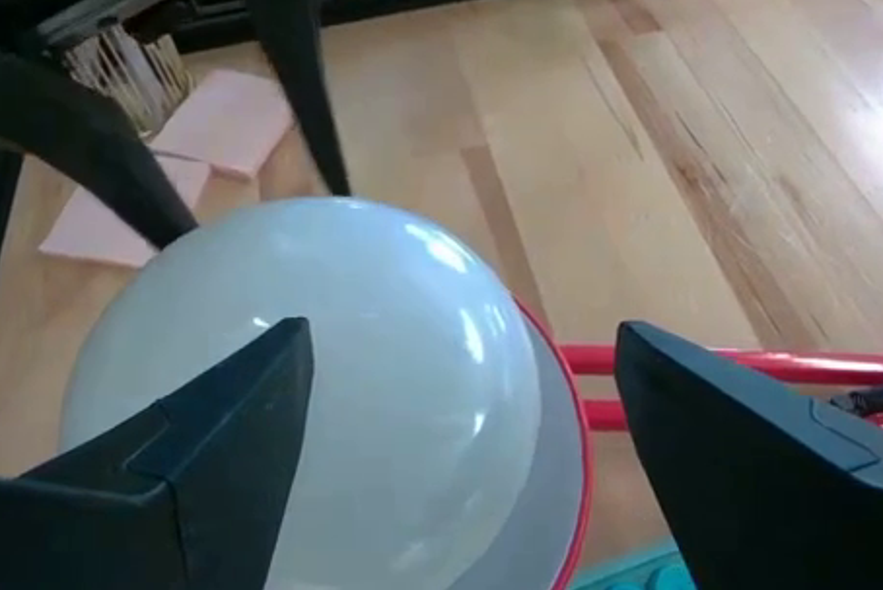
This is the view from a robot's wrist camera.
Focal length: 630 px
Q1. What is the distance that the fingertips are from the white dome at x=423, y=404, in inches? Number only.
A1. 0.6

